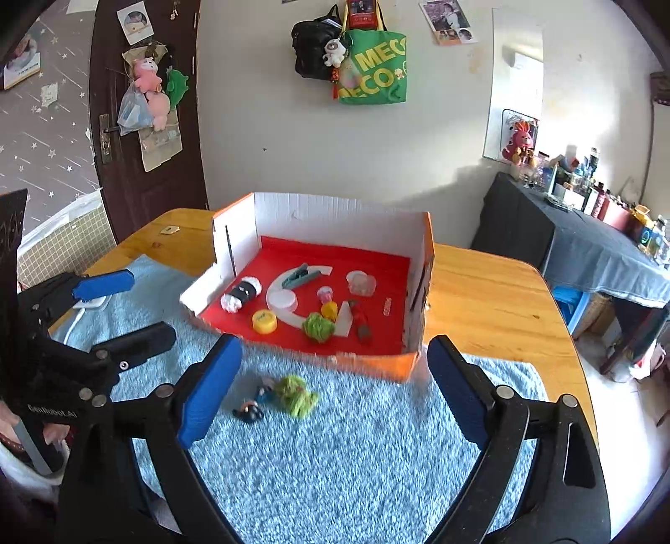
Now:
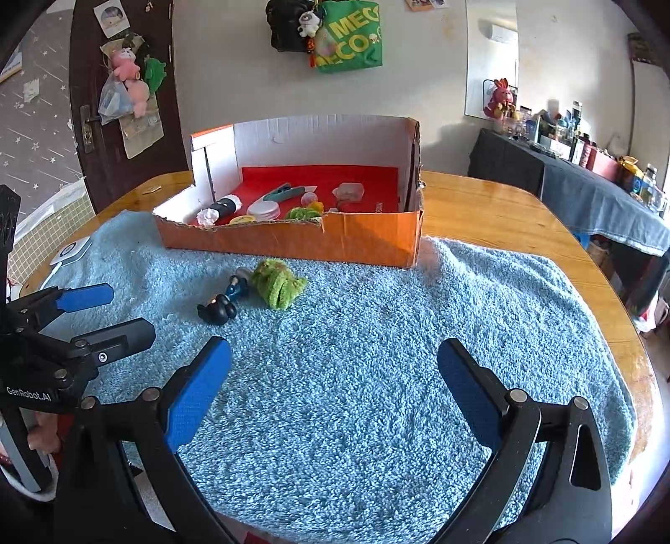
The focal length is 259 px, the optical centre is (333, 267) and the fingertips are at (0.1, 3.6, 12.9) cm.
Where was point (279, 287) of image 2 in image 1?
[299, 406]
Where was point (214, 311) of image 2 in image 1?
[246, 415]
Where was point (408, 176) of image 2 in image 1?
[417, 279]
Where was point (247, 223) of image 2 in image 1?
[269, 336]
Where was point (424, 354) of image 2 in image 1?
[400, 460]
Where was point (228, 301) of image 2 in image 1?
[257, 408]
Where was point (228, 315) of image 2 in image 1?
[257, 418]
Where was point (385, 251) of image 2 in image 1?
[385, 372]
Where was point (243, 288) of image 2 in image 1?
[268, 394]
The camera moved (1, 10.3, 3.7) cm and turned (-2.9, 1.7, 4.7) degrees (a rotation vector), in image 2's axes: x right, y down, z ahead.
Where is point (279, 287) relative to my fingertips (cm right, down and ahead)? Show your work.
Same point in image 1: (299, 406)
Lens distortion: too large to triangulate
Depth ≈ 17.5 cm
Right of the camera = (x - centre x) * depth / focal length = (279 - 333) * 17.5 / 259 = -3.6 cm
Down from the camera = (y - centre y) * depth / focal length = (287 - 267) * 17.5 / 259 = 1.4 cm
Offset = (right, down, depth) - fingertips = (-3.6, 1.4, 17.5) - (0.1, 3.6, 12.9) = (-3.7, -2.2, 4.6) cm
Between the fingers? no
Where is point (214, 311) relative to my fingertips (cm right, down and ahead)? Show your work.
Same point in image 1: (246, 415)
Lens distortion: too large to triangulate
Depth ≈ 16.8 cm
Right of the camera ≈ -8.4 cm
Down from the camera ≈ 3.1 cm
Offset = (right, down, depth) - fingertips = (-8.4, 3.1, 16.8) - (0.1, 3.6, 12.9) = (-8.5, -0.5, 3.9) cm
Between the fingers? no
